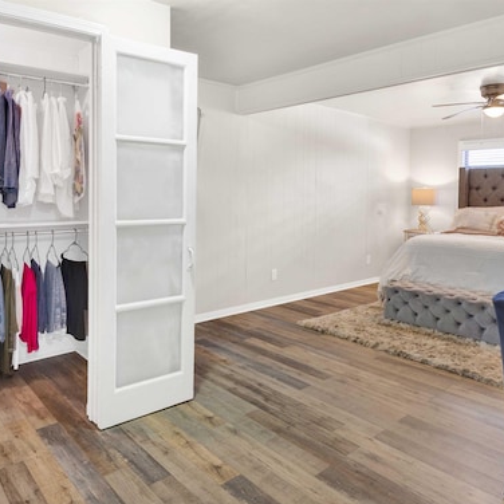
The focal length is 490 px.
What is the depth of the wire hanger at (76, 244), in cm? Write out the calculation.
Opposite edges: (76, 228), (76, 260)
True size ≈ 25.8 cm
Size in the image = 260 − 228 = 32 px
Distance from the camera = focal length × true size ÷ size in the image = 490 × 25.8 ÷ 32 = 395.1 cm
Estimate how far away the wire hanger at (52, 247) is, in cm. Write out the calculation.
Opposite edges: (51, 230), (56, 264)
True size ≈ 26.7 cm
Size in the image = √((56 − 51)² + (264 − 230)²) = 34 px
Distance from the camera = focal length × true size ÷ size in the image = 490 × 26.7 ÷ 34 = 384.8 cm
